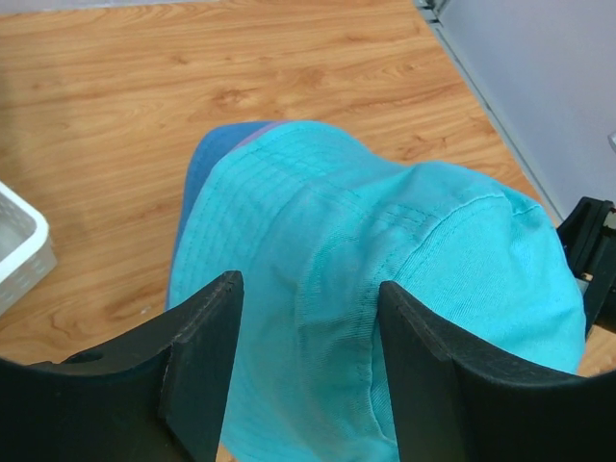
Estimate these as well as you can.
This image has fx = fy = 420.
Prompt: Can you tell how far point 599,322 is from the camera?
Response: 0.253 m.

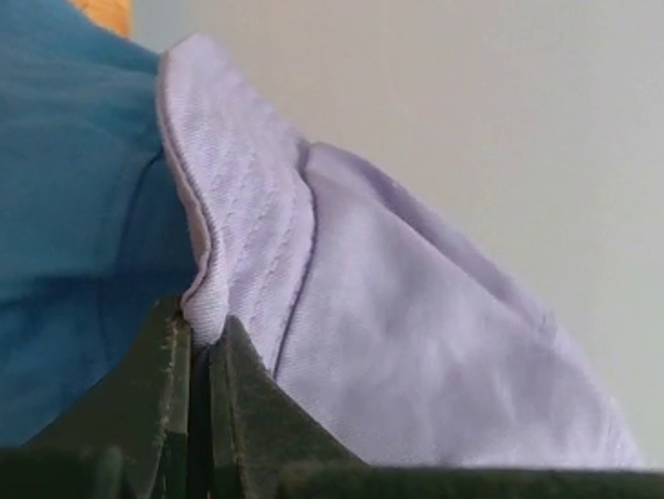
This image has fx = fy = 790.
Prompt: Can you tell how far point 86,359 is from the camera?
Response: 0.168 m.

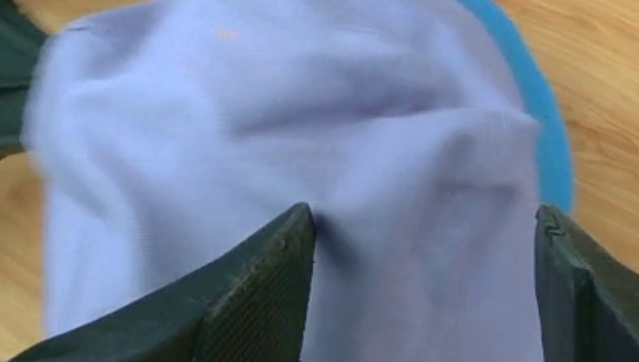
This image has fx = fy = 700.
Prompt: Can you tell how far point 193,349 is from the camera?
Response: 0.088 m.

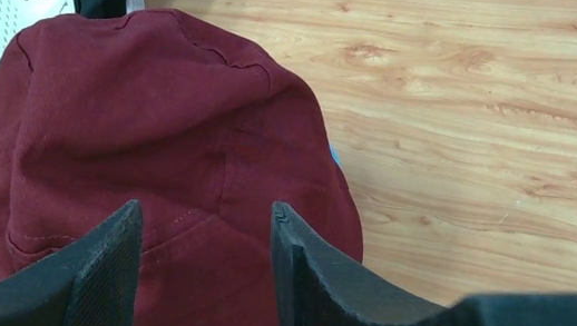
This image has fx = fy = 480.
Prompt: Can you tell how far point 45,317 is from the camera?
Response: 0.067 m.

